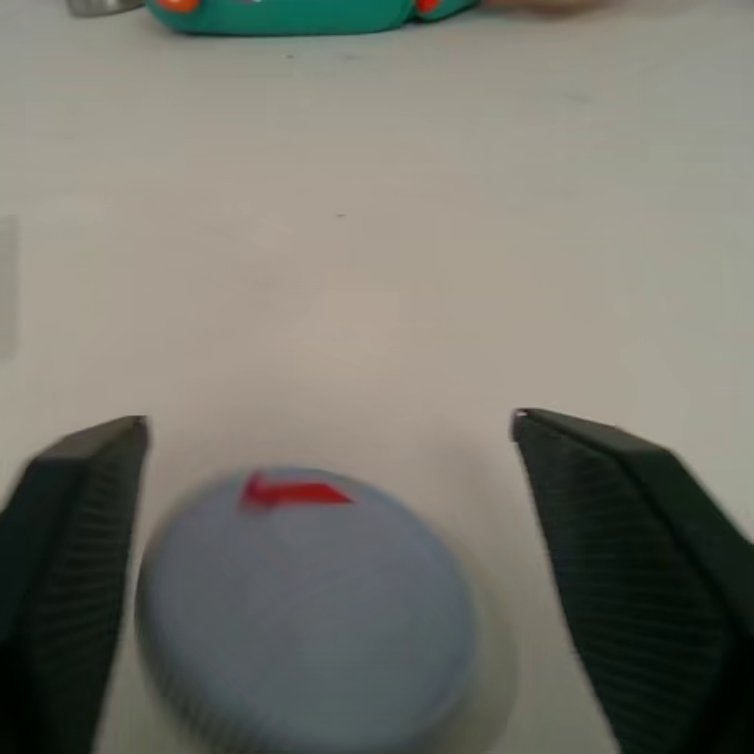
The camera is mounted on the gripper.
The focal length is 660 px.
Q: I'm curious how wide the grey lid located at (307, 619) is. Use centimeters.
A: Probably around 4.5 centimeters.
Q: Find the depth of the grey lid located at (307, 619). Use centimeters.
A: It's about 8.0 centimeters away.
